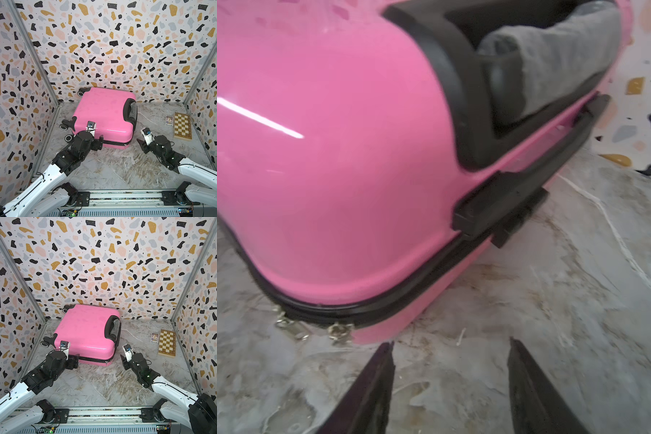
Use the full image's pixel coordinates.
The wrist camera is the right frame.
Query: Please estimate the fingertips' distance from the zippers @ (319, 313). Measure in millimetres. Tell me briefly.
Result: Estimated at 85 millimetres.
